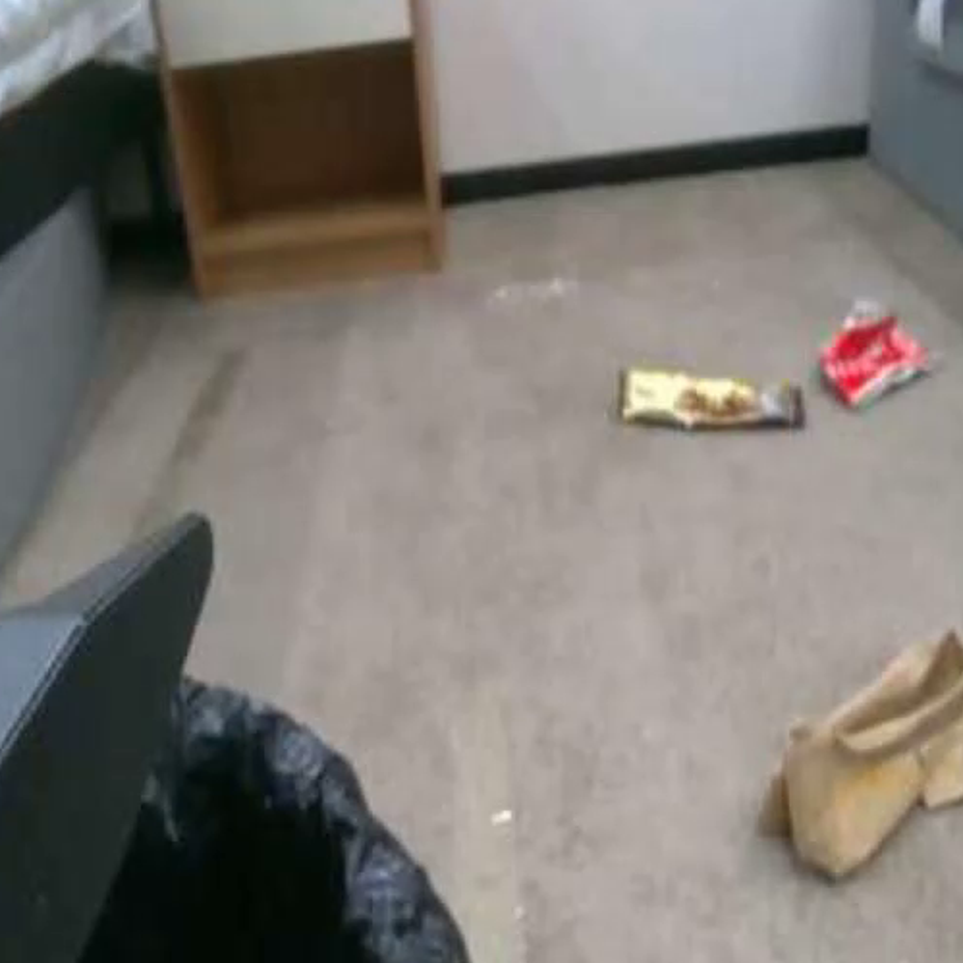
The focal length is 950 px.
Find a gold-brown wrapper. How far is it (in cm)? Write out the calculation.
Position in the image: (709, 398)
Edges: (618, 393), (802, 412)
Apparent size = √((802 - 618)² + (412 - 393)²) = 185 px
Actual size ≈ 20.3 cm
Depth = focal length · actual size / apparent size = 950 · 20.3 / 185 = 104.2 cm
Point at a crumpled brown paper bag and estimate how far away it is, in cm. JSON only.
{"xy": [875, 757], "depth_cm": 59.6}
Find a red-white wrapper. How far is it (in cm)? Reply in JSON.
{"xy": [875, 354], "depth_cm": 109.6}
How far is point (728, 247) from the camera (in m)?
1.490
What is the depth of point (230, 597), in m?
0.882
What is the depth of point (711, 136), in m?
1.811
